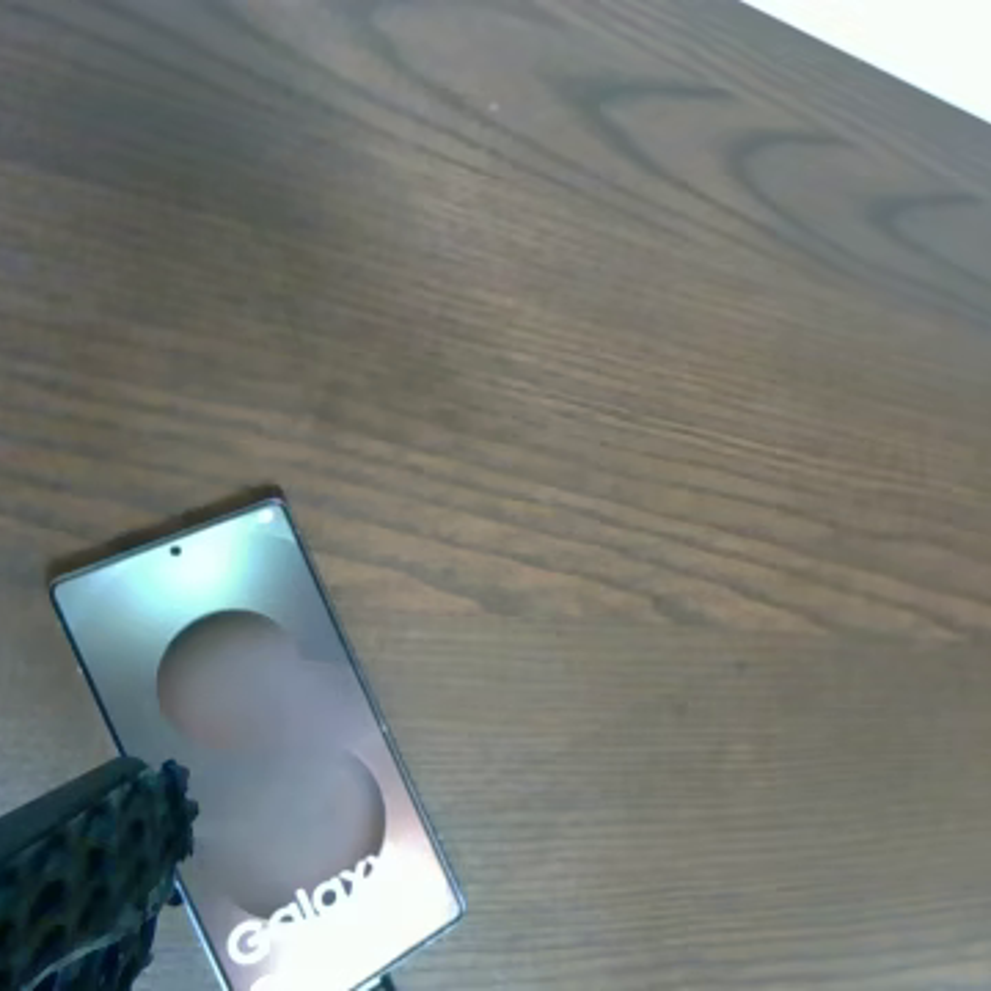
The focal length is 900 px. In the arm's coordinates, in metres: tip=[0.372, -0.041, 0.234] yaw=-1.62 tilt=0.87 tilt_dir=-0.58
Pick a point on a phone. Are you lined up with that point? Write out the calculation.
Phone: pixel (257, 730)
Where the gripper would land, going straight down: (232, 763)
Error right in the picture ≈ 0.006 m
Error up in the picture ≈ 0.010 m
Picture right, in the arm's axes = (cos(yaw), sin(yaw)) = (cos(-1.62), sin(-1.62)) = (-0.049, -0.999)
Picture up, in the arm's axes = (-sin(yaw), cos(yaw)) = (0.999, -0.049)
Move = error right × picture right + error up × picture up = 0.006 × (-0.049, -0.999) + 0.010 × (0.999, -0.049) = (0.010, -0.006) m
Goal = tip + move = (0.372, -0.041) + (0.010, -0.006) = (0.382, -0.047) m
Distance to move = √(0.010² + (-0.006)²) = 0.012 m
Lined up (within 0.02 m)? 0.012 < 0.02, so yes
